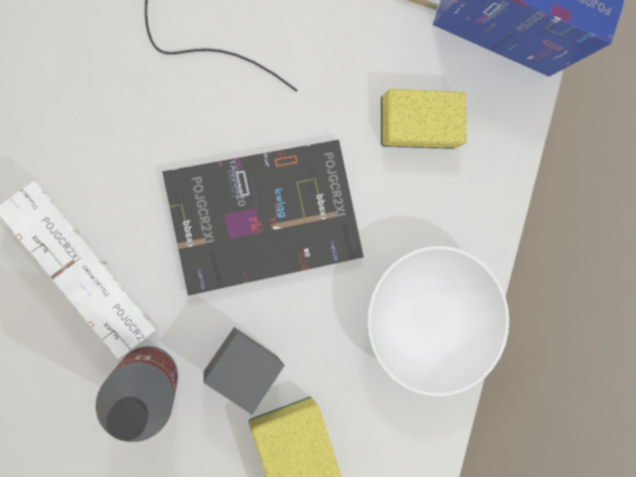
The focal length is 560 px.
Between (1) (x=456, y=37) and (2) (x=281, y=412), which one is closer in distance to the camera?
(2) (x=281, y=412)

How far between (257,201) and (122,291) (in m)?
0.17

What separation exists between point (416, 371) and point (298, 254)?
0.18 meters

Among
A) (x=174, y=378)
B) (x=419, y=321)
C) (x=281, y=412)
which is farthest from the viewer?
(x=419, y=321)

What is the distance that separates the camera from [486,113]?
0.67 m

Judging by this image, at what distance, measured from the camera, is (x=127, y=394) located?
435mm

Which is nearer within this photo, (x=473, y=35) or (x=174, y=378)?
(x=174, y=378)

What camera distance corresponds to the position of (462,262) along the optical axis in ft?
2.02

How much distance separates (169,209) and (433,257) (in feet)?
0.95

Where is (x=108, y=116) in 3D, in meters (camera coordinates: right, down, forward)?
(-0.220, -0.128, 0.578)

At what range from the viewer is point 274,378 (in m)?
0.55

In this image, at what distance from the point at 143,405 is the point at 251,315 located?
0.638 feet

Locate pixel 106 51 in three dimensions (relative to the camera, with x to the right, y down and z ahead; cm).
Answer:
(-22.3, -19.8, 58.1)

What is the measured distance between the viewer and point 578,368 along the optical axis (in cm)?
93.3

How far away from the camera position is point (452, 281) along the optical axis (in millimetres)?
637

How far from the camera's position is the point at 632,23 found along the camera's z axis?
3.522 ft

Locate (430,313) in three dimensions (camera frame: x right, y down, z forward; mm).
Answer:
(127, 85, 638)

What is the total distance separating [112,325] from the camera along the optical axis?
535 millimetres

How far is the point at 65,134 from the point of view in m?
0.57

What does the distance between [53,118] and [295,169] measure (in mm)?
258

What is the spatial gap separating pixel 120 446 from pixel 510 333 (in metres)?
0.83

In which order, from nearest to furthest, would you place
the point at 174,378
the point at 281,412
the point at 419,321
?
the point at 174,378 < the point at 281,412 < the point at 419,321
